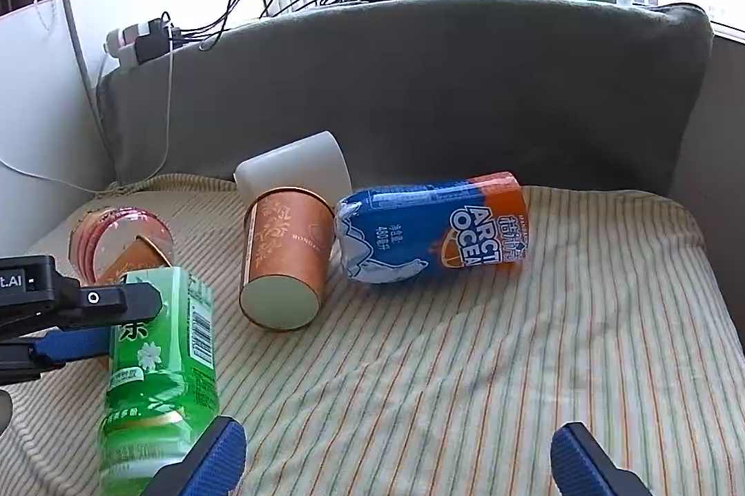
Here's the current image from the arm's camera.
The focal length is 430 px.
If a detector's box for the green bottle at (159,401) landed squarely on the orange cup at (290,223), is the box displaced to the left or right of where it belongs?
Right.
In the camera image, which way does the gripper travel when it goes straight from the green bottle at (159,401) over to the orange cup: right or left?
Right.
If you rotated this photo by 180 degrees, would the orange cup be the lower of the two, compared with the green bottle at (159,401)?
Yes.
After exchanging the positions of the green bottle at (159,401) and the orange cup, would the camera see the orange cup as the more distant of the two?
No.
